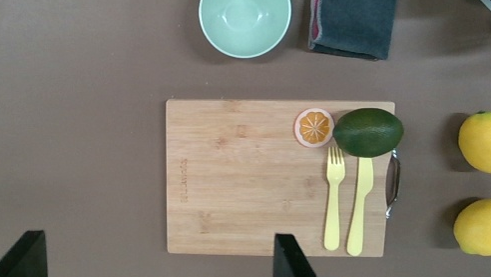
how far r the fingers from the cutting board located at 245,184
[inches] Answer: 16.7 in
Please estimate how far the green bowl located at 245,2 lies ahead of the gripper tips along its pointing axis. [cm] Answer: 39.3 cm
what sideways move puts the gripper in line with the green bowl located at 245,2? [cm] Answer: right by 9.2 cm
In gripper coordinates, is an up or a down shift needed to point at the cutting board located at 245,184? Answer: down
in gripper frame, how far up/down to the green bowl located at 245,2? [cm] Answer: up by 15.3 cm
